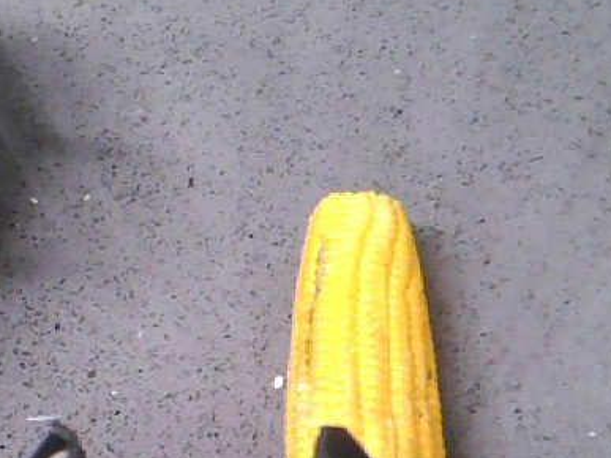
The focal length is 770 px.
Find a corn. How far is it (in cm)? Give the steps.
Pixel: (363, 376)
Edge pixels: (286, 418), (441, 420)
Apparent size = √((441 − 286)² + (420 − 418)²) = 155 px
Actual size ≈ 4.9 cm
Distance = focal length × actual size ÷ apparent size = 770 × 4.9 ÷ 155 = 24.3 cm
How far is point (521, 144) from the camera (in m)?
0.332
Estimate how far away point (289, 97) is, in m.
0.364
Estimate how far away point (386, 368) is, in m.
0.244
